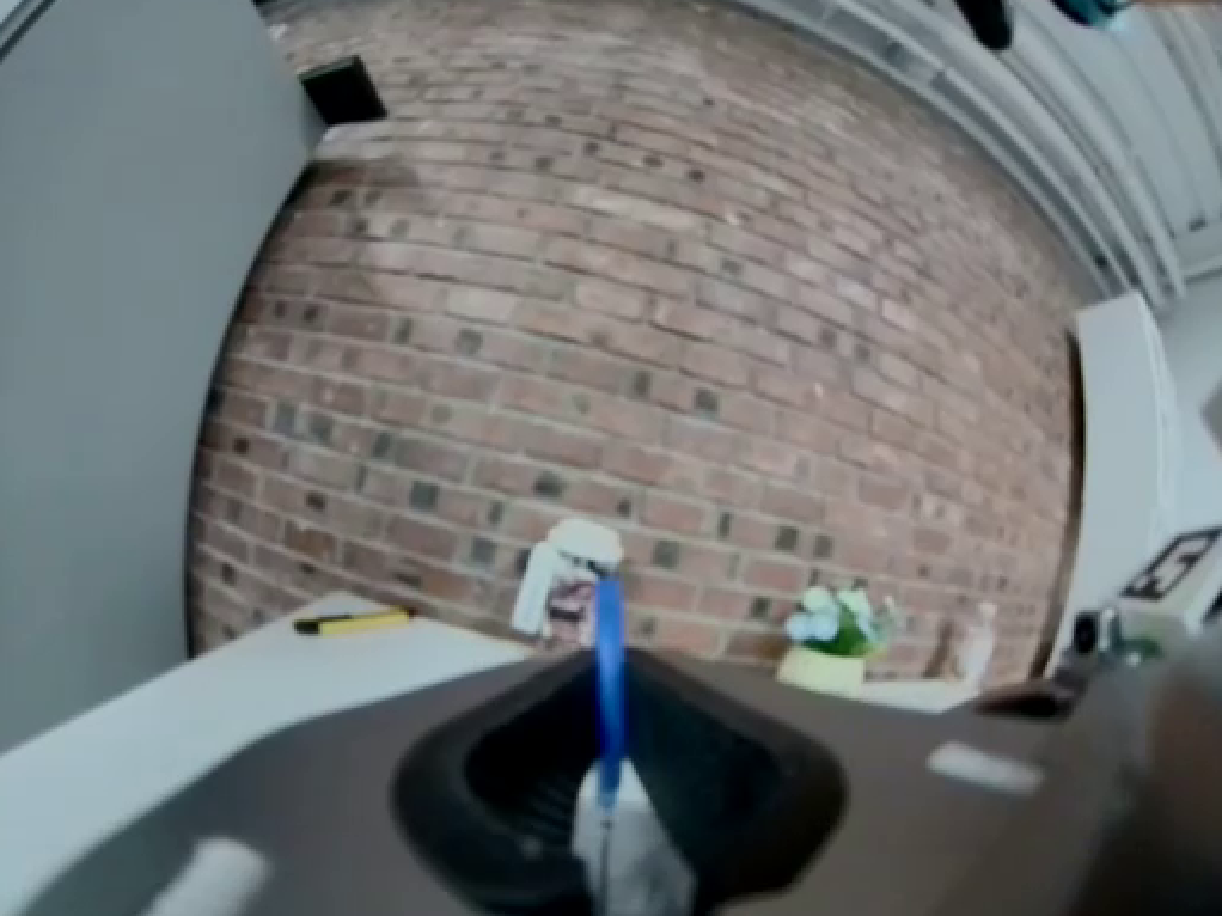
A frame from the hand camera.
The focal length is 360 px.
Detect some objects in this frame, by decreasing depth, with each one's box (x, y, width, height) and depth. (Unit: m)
1. potted flower plant: [777, 584, 122, 112]; 0.410 m
2. white bottle: [512, 517, 112, 122]; 0.396 m
3. yellow utility knife: [294, 607, 122, 29]; 0.332 m

